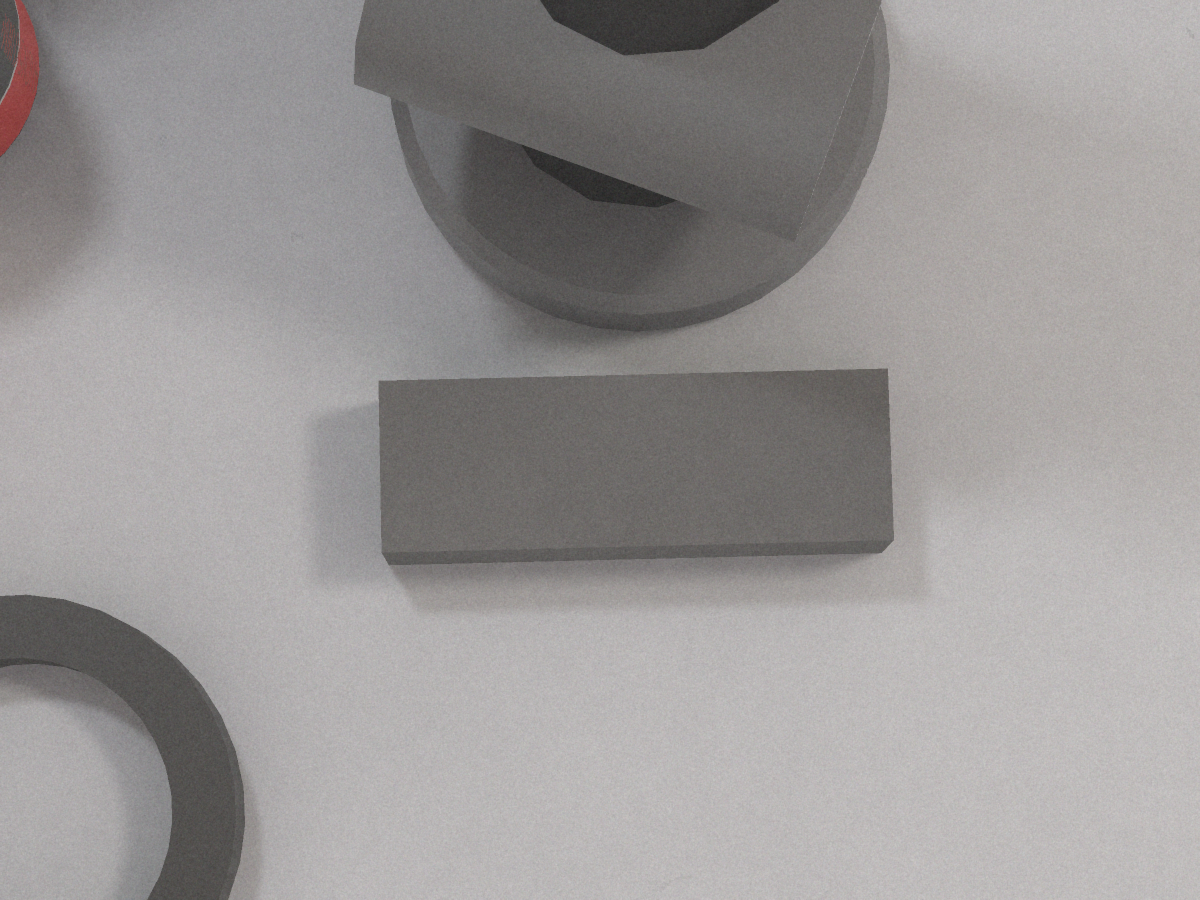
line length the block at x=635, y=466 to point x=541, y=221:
0.064 m.
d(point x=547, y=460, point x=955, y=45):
0.155 m.
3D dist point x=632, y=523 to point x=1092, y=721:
0.129 m.
